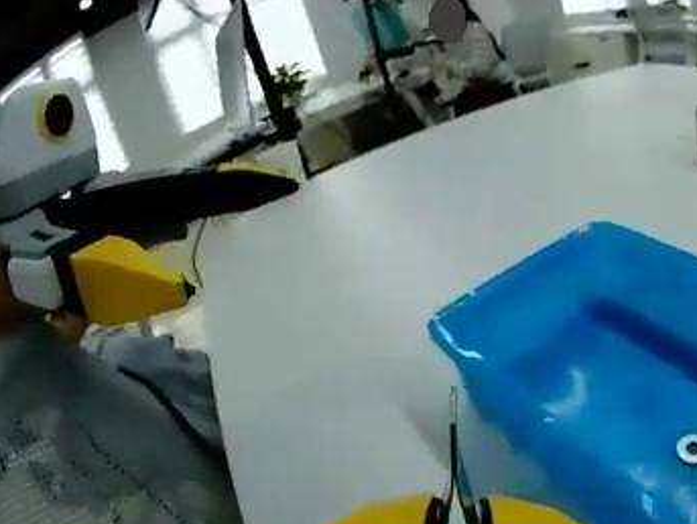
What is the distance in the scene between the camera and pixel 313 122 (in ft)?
6.787

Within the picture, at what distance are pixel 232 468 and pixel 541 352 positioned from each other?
19.3 centimetres

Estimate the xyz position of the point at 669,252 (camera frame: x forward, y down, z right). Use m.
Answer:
(0.164, -0.007, 0.152)

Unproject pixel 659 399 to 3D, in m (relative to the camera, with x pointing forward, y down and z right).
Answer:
(0.152, 0.064, 0.140)

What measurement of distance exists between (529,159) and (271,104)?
0.582m

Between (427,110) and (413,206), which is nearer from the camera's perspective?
(413,206)

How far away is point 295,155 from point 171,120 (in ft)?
12.386

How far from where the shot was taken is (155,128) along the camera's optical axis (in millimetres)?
3784

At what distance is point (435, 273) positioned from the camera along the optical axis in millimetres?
330

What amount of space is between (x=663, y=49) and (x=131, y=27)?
14.741 ft

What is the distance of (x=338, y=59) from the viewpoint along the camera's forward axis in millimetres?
4079

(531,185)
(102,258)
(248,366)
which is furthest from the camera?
(531,185)

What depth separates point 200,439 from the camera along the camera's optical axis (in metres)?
0.248

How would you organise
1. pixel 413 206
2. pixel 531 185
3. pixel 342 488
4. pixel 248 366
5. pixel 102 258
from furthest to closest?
pixel 413 206 > pixel 531 185 > pixel 248 366 > pixel 342 488 > pixel 102 258

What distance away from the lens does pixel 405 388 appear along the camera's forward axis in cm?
23.6

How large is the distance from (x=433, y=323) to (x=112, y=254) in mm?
136

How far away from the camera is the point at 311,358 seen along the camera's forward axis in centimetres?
29.6

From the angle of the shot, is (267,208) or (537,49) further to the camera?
(537,49)

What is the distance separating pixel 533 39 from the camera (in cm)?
204.7

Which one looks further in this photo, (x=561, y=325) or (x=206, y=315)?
(x=206, y=315)

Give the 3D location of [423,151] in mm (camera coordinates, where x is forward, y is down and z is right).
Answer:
(654, -175, 113)

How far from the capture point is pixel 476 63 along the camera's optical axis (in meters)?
1.965

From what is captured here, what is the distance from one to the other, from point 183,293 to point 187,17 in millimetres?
4449
